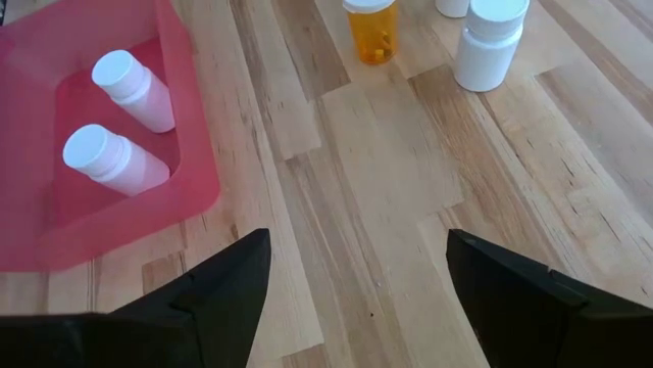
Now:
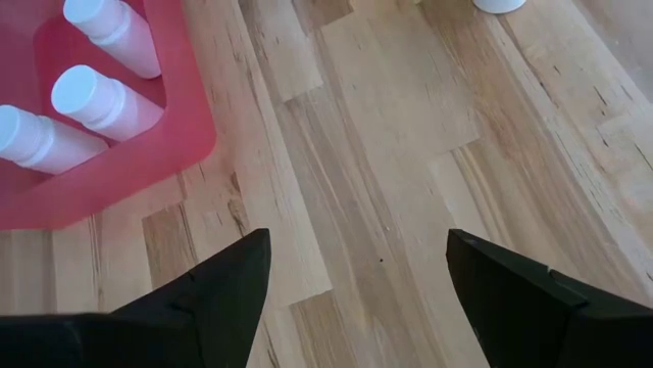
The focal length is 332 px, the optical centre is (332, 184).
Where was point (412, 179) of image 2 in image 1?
[402, 237]
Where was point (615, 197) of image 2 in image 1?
[586, 261]
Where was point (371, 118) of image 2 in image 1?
[365, 178]
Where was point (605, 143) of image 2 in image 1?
[574, 211]
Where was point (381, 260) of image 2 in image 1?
[371, 314]
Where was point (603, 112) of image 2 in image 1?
[571, 183]
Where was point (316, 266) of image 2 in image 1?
[309, 319]
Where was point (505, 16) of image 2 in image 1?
[484, 94]
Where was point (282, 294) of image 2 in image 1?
[274, 347]
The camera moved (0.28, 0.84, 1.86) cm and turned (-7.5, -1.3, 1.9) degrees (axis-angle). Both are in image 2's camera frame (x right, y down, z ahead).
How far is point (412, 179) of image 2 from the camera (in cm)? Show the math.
Match in image 1: (402, 237)
Lens distortion: small
Corrected for the turn = (402, 237) rotated by (7.5, 1.3, -1.9) degrees = (410, 191)
Parallax in y = 191 - 179 = 12 px
Pixels from centre = 191 - 184 = 7 px
Depth = (focal length · move down - pixels from centre · move ahead) / parallax = (332 · 0.84 - 7 · 1.86) / 12 = (278.88 - 13.02) / 12 = 265.86 / 12 = 22.2 cm
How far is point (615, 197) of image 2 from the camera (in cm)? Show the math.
Match in image 1: (586, 261)
Lens distortion: small
Corrected for the turn = (586, 261) rotated by (7.5, 1.3, -1.9) degrees = (595, 209)
Parallax in x = 595 - 615 = -20 px
Pixels from centre = 595 - 332 = 263 px
Depth = (focal length · move right - pixels from centre · move ahead) / parallax = (332 · 0.28 - 263 · 1.86) / (-20) = (92.96 - 489.18) / (-20) = -396.22 / (-20) = 19.8 cm
